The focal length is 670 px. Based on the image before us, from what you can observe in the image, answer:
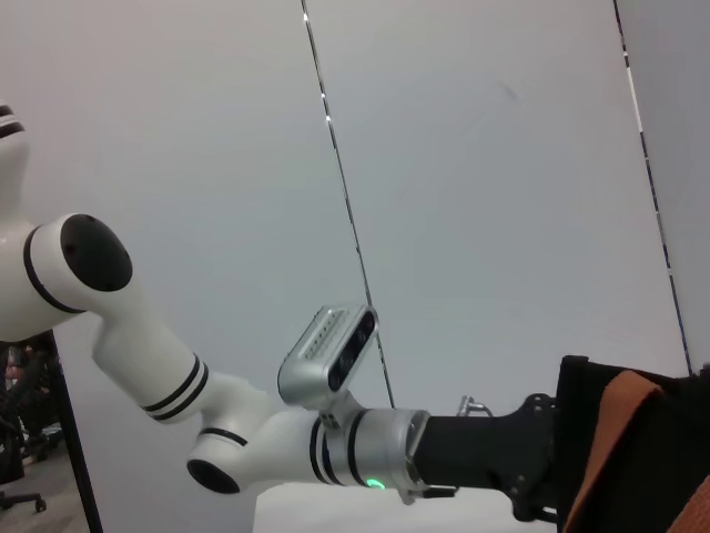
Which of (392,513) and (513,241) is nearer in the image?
(392,513)

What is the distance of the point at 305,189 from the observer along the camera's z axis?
2.799ft

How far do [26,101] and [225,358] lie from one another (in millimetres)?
393

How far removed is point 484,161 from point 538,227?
0.11m

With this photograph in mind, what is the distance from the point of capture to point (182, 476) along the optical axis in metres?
0.85

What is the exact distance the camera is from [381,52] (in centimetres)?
85.7

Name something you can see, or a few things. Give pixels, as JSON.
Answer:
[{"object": "bag", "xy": [639, 455]}]

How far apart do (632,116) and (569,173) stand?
113mm

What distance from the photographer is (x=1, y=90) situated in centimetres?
81.7

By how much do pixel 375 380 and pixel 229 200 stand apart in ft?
0.97

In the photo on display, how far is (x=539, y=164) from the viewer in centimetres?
88.0

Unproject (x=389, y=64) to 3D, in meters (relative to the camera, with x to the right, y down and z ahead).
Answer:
(0.035, -0.259, 0.858)

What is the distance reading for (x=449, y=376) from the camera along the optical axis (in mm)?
877

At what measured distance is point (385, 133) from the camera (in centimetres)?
86.1

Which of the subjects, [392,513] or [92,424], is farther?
[92,424]

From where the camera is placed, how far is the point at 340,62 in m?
0.85

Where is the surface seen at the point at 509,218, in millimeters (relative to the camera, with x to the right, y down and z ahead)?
(192, -66, 878)

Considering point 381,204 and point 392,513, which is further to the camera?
point 381,204
